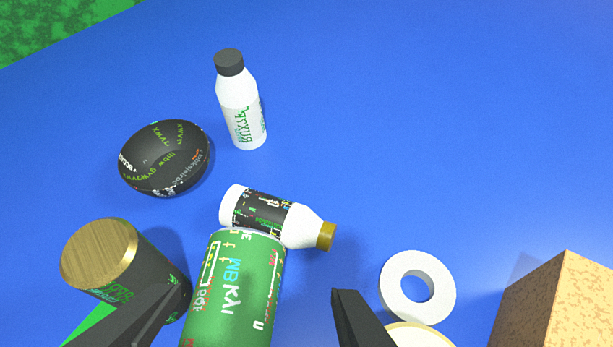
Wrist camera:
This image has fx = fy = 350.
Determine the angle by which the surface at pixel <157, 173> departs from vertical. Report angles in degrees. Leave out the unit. 90
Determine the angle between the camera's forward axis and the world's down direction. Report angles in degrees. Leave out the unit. 34
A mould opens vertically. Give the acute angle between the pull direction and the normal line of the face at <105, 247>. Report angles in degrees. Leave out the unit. 0
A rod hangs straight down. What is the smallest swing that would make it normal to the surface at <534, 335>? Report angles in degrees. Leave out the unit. 90
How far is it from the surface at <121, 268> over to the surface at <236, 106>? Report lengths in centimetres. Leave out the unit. 21.1
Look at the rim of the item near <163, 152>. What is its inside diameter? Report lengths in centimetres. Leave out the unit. 10.1
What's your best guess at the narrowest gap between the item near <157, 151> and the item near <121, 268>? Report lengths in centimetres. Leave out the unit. 7.5
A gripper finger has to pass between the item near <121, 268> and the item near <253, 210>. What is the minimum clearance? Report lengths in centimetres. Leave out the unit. 5.9
